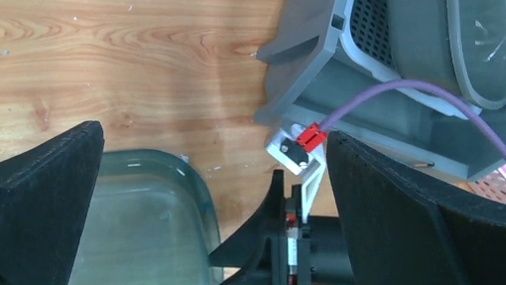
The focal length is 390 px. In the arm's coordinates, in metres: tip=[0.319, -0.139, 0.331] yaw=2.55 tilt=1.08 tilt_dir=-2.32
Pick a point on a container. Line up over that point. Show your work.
Container: pixel (120, 242)
Where the gripper would land: (135, 150)
Error right in the picture ≈ -0.009 m
Error up in the picture ≈ -0.103 m
Picture right, in the arm's axes = (cos(yaw), sin(yaw)) = (cos(2.55), sin(2.55)) = (-0.830, 0.558)
Picture up, in the arm's axes = (-sin(yaw), cos(yaw)) = (-0.558, -0.830)
Move = error right × picture right + error up × picture up = -0.009 × (-0.830, 0.558) + (-0.103) × (-0.558, -0.830) = (0.065, 0.080) m
Goal = tip + move = (0.319, -0.139) + (0.065, 0.080) = (0.384, -0.059) m
Distance to move = √(0.065² + 0.080²) = 0.103 m
Lined up to begin with (within 0.02 m)? 0.103 ≥ 0.02, so no
